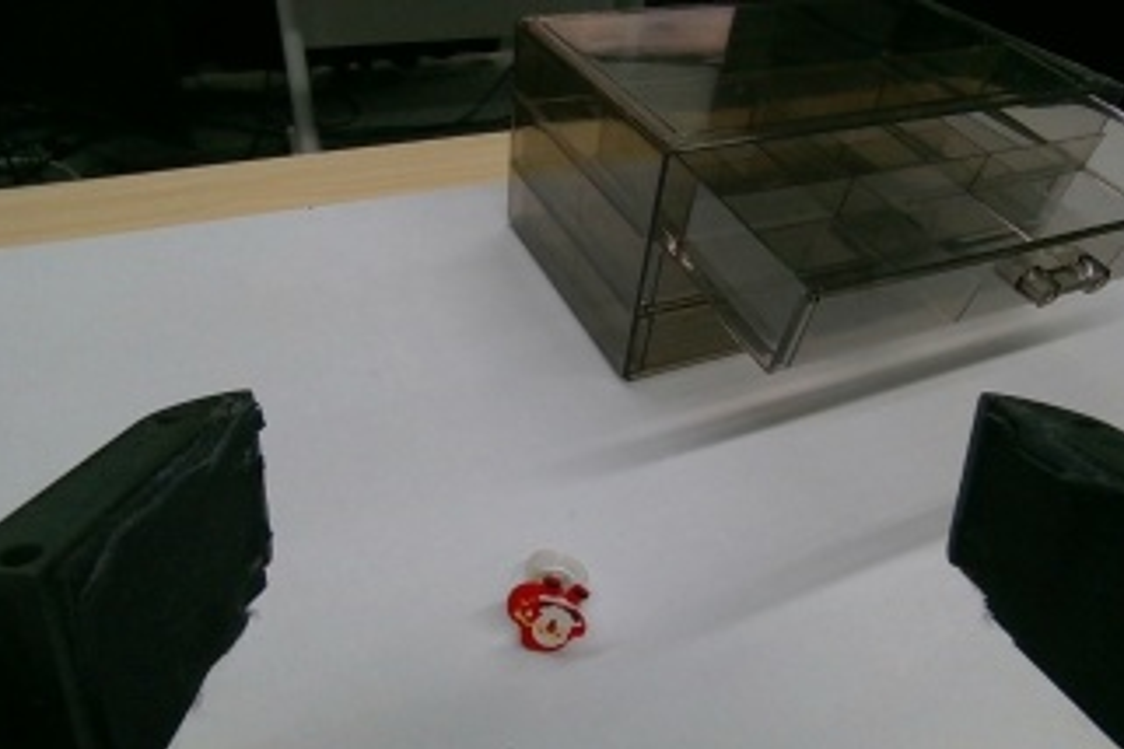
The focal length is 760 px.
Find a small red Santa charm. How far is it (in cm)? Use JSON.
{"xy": [547, 600], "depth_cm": 22.5}
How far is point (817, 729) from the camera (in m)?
0.22
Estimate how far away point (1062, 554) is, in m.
0.08
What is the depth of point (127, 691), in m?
0.07
